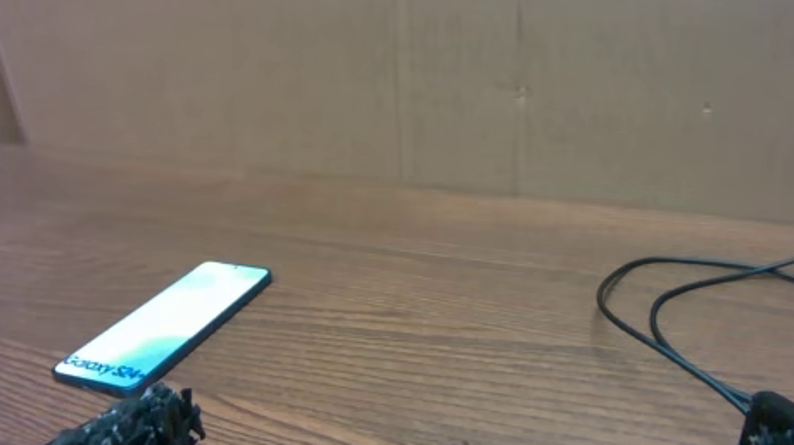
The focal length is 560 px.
(1) Estimate how far from the lens the phone is. Measure in inches. Tell me briefly.
Solution: 15.7 inches.
(2) Which way to the phone from the tool tip, left or right? Tell me briefly.
Solution: Going by the photo, left.
